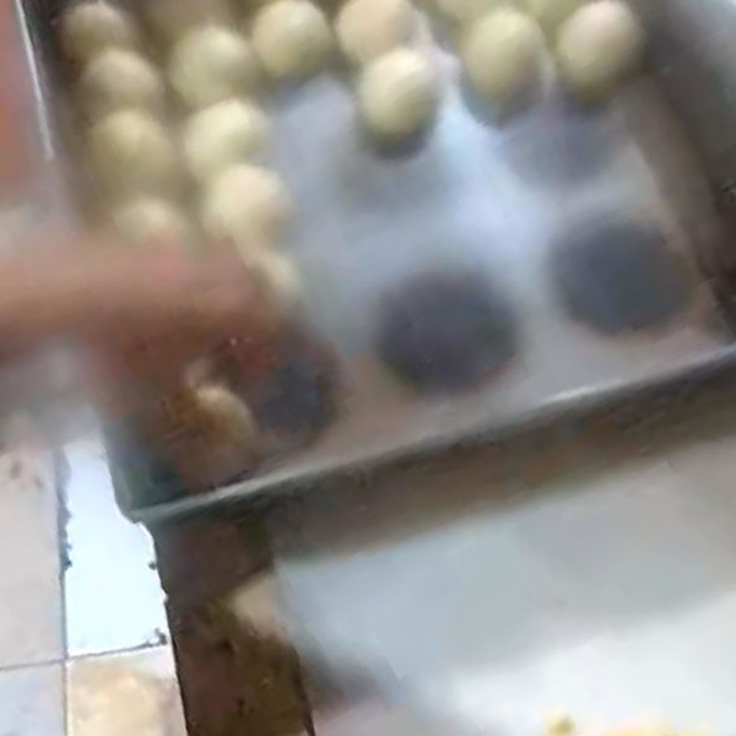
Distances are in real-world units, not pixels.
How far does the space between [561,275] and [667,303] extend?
0.068m

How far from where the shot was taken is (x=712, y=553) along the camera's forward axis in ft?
1.765

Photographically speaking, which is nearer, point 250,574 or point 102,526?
point 250,574

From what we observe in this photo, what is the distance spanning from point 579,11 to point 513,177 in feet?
0.436

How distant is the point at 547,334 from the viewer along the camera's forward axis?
601mm

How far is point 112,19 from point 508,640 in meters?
0.466

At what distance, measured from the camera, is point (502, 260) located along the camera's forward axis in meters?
0.616

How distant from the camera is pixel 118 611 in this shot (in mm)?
1397

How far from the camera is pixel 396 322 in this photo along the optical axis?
593 mm

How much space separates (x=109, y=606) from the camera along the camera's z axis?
4.599ft

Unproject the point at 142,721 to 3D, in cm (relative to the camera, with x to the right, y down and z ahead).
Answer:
(-31.9, 50.1, 132.5)

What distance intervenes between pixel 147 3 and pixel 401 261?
271 millimetres

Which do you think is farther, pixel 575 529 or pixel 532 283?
pixel 532 283

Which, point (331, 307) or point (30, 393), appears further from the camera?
point (30, 393)

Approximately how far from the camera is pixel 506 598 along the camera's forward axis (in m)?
0.537

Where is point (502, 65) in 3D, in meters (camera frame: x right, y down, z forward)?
(0.091, -0.206, 0.665)

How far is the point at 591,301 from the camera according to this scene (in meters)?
0.614

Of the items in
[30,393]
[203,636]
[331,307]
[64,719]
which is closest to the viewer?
[203,636]

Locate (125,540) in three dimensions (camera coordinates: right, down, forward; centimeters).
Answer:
(-36.8, 26.2, 142.6)

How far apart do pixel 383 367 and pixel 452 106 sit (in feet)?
0.623

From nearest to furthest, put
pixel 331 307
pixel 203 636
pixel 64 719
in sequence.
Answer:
1. pixel 203 636
2. pixel 331 307
3. pixel 64 719

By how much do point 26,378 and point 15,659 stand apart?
16.88 inches

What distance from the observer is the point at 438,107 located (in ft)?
2.097
